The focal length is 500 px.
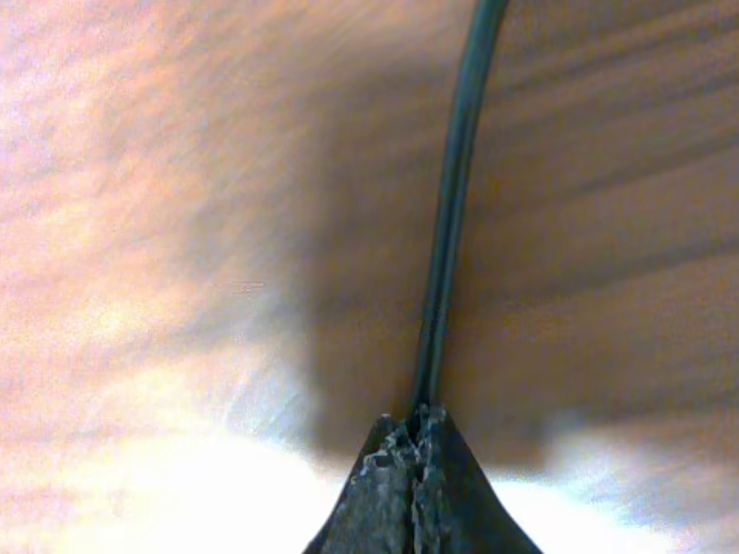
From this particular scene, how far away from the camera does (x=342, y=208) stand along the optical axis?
95 millimetres

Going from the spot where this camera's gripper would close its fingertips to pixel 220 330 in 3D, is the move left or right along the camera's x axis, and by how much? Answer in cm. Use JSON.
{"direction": "left", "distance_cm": 3.6}

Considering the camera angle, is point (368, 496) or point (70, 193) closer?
point (368, 496)

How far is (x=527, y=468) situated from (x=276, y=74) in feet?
0.290

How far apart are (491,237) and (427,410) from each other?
0.113ft

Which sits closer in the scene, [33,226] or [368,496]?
[368,496]

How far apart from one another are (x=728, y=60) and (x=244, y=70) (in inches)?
3.31

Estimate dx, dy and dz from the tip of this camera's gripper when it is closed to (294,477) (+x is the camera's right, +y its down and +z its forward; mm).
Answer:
(-21, 7, 10)

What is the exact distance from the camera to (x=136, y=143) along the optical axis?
0.332 ft

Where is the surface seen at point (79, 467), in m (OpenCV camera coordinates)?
(-0.065, 0.043, 0.116)

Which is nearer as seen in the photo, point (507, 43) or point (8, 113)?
point (507, 43)

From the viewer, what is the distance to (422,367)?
0.095 metres

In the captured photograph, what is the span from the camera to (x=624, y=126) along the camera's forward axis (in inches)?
3.24

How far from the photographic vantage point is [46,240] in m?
0.109

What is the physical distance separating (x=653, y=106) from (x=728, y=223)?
0.024 meters

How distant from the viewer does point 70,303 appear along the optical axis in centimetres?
11.0

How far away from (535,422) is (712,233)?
46mm

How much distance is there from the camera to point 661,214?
0.083m

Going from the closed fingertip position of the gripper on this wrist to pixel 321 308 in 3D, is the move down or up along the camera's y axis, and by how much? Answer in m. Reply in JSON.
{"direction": "up", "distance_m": 0.028}

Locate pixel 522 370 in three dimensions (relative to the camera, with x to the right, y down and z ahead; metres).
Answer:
(0.029, 0.017, 0.092)

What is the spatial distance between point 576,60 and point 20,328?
0.125m

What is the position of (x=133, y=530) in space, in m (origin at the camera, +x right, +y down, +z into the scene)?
(-0.053, 0.057, 0.115)

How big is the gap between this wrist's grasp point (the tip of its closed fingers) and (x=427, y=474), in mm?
24

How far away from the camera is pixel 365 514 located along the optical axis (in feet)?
0.207

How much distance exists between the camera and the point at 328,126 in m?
0.093
